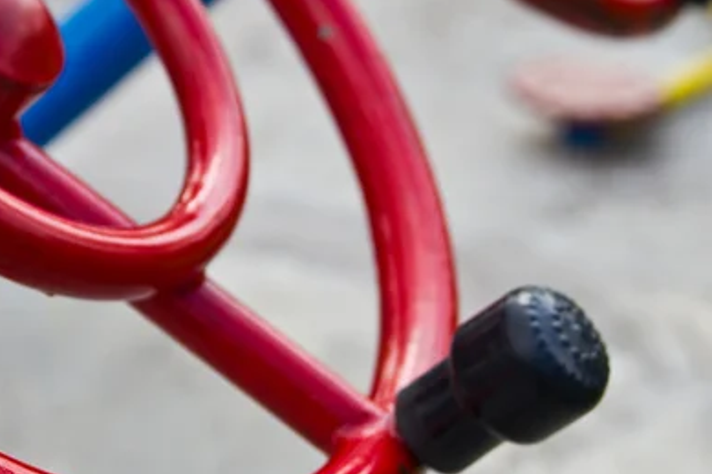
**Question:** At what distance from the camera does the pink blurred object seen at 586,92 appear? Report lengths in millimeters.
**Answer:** It's about 3882 mm away.

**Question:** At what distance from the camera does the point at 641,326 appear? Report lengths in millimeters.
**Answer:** It's about 3179 mm away.

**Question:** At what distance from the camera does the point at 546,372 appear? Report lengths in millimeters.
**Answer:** It's about 1454 mm away.

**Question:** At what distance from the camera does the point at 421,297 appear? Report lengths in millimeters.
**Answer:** It's about 1635 mm away.

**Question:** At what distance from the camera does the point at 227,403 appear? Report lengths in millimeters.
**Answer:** It's about 2932 mm away.

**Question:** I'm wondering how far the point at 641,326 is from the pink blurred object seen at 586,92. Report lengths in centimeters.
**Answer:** My estimate is 82.7 cm.

